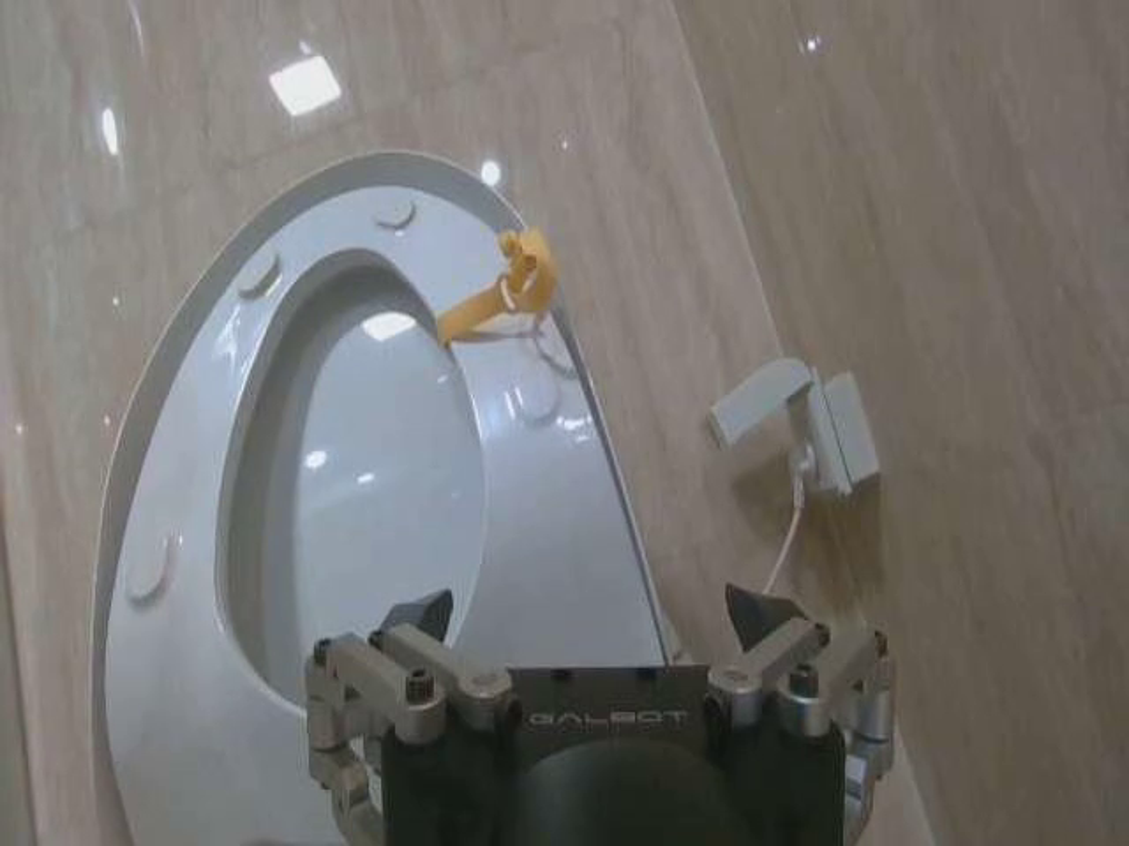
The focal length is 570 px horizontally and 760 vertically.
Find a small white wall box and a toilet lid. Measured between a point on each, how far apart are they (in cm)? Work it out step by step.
Small white wall box: at (837, 457), depth ≈ 59.2 cm
Toilet lid: at (327, 448), depth ≈ 48.9 cm
Offset across the image ≈ 48.7 cm
Depth offset = 59.2 - 48.9 = 10.3 cm
Straight-line distance = √(offset across the image² + depth offset²) = √(48.7² + 10.3²) = 49.8 cm
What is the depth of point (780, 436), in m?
0.661
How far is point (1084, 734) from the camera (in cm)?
41.3
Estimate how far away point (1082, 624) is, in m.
0.391
